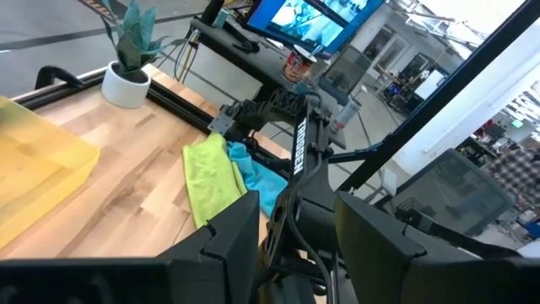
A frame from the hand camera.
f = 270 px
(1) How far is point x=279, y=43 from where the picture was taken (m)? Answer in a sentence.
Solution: From the viewpoint of this photo, point x=279, y=43 is 1.135 m away.
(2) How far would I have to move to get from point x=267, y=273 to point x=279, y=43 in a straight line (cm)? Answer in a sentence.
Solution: The 3D distance between point x=267, y=273 and point x=279, y=43 comes to 103.2 cm.
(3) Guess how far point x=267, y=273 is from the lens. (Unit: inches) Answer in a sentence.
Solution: Along the camera's viewing axis, point x=267, y=273 is 11.3 in out.
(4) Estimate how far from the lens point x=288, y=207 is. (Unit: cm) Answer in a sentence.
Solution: The camera is separated from point x=288, y=207 by 28.6 cm.
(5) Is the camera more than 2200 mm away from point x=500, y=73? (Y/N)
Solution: Y
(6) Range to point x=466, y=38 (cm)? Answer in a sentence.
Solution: From the viewpoint of this photo, point x=466, y=38 is 395.8 cm away.
